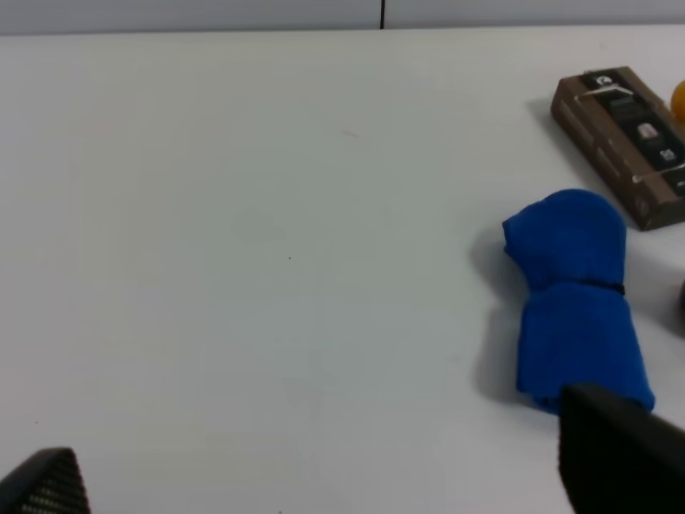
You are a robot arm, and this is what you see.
**Question:** The point at x=200, y=181 — depth? Reply in plain English.
**Answer:** About 52.6 cm from the camera.

**Question:** The point at x=203, y=271 — depth? Reply in plain English.
**Answer:** About 46.6 cm from the camera.

**Question:** The point at x=569, y=150 — depth? Reply in plain English.
**Answer:** About 55.5 cm from the camera.

**Question:** The point at x=87, y=334 — depth? Reply in plain English.
**Answer:** About 42.9 cm from the camera.

**Question:** The point at x=318, y=388 — depth? Reply in plain English.
**Answer:** About 40.6 cm from the camera.

**Question:** The point at x=198, y=203 — depth? Reply in plain English.
**Answer:** About 50.9 cm from the camera.

**Question:** Is the gap between the camera and the point at x=275, y=289 smaller than 100 cm?
**Answer:** Yes

